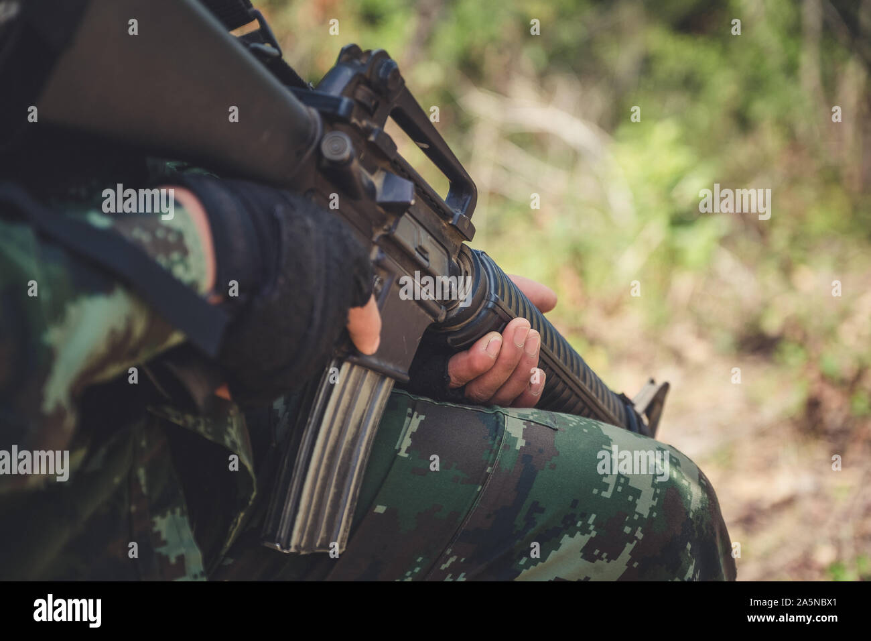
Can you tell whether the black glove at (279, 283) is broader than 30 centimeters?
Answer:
no
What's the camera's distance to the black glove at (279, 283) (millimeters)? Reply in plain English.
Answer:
The black glove at (279, 283) appears at a camera distance of 772 millimeters.
